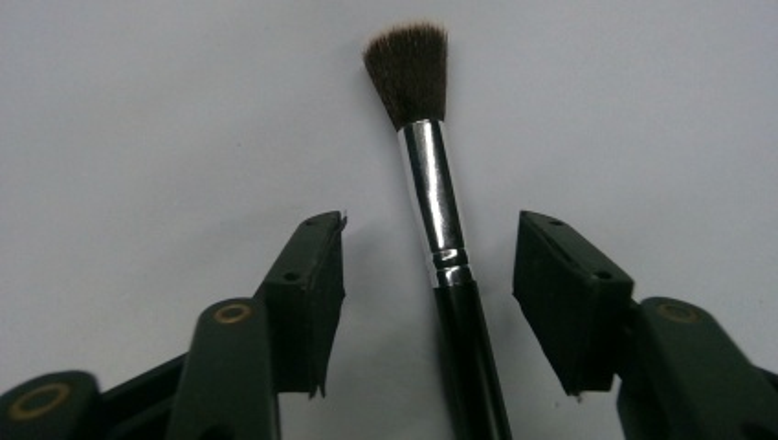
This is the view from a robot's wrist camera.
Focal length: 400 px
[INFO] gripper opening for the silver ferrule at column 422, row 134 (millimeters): 11
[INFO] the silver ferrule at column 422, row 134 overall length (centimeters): 4.7
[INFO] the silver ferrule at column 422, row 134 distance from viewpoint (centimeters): 11.5
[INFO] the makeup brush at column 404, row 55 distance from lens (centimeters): 10.9
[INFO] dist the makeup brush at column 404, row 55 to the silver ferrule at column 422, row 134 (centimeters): 2.2
